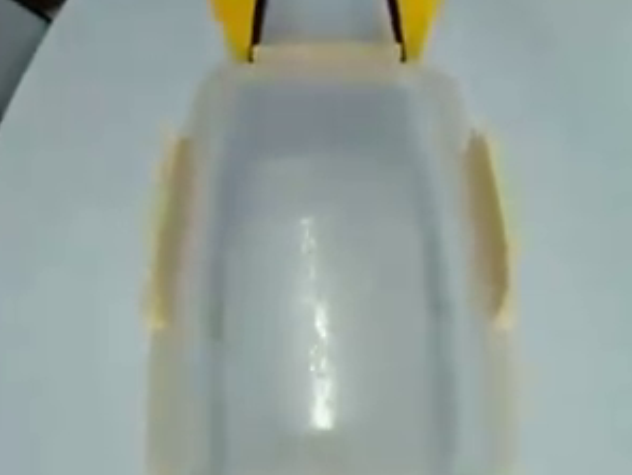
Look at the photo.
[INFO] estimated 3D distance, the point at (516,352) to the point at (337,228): 10.5 centimetres
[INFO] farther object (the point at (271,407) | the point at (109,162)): The point at (109,162)
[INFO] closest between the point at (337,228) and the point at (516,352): The point at (516,352)
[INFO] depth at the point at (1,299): 21.2 centimetres
